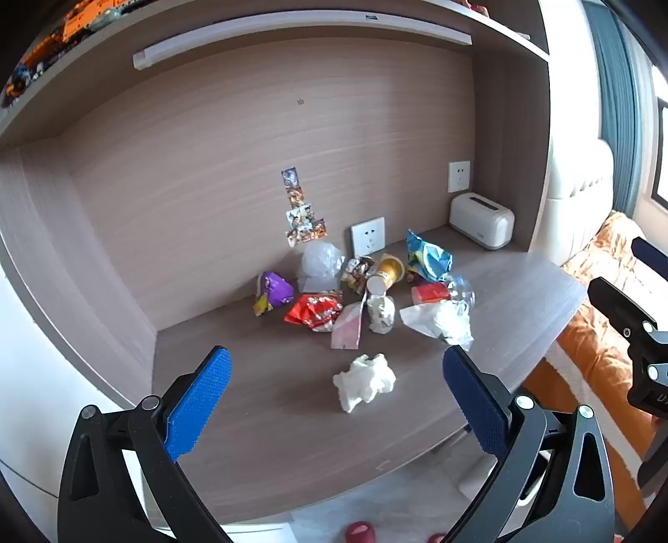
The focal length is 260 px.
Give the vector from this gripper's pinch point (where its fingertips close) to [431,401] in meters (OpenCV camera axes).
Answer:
(0.137, 0.136, 0.185)

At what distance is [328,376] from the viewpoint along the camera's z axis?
1.232ft

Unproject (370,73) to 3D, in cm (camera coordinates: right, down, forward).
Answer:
(7.0, -39.8, 37.6)

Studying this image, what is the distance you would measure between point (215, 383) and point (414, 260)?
0.442 metres

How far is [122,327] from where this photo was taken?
352mm

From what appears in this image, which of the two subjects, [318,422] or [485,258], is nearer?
[318,422]

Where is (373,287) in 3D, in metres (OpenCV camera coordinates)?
(0.068, 0.014, 0.450)

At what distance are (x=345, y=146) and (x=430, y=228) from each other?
0.341 m

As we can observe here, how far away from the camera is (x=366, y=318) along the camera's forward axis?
0.458 metres

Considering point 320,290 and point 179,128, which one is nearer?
point 179,128

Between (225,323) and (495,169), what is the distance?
0.755m

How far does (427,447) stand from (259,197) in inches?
19.01

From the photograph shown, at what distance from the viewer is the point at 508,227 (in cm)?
52.4

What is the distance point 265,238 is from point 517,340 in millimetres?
510

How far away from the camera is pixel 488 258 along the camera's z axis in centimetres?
53.8

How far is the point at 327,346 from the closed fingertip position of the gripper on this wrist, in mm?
301

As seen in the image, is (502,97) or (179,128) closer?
(179,128)

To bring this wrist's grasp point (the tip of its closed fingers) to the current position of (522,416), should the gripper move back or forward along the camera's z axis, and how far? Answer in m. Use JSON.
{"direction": "back", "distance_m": 0.074}

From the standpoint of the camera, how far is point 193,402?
7.3 centimetres

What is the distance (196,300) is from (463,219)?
2.215ft

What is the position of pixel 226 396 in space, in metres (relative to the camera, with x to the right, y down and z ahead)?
(-0.174, 0.188, 0.362)

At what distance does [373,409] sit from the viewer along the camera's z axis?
0.323 metres

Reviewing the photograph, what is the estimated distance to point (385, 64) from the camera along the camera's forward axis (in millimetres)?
370

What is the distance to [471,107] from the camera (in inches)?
19.30

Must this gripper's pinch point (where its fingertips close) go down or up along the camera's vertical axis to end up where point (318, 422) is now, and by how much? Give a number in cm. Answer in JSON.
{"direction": "down", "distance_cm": 16.2}
